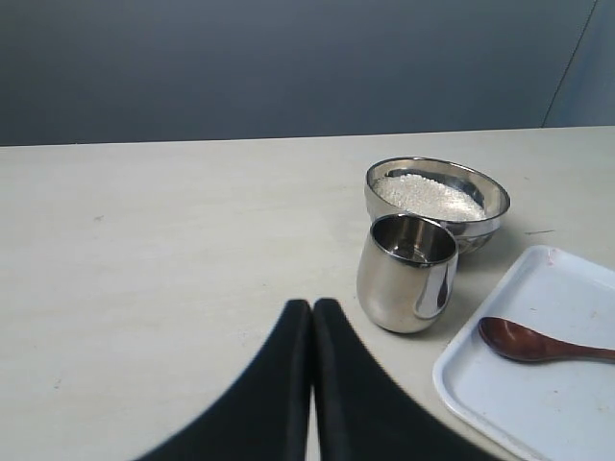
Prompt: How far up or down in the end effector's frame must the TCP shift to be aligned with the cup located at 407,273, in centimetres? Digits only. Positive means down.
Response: 6.6

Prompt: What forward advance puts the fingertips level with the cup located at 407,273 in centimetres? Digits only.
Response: 15.6

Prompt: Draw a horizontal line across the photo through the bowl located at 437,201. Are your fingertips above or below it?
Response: below

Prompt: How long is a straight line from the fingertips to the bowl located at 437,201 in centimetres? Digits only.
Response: 32.2

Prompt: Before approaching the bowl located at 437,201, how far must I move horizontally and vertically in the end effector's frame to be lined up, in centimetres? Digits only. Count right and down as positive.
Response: (11.5, 6.8)

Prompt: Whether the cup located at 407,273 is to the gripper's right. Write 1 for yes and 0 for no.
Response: 1

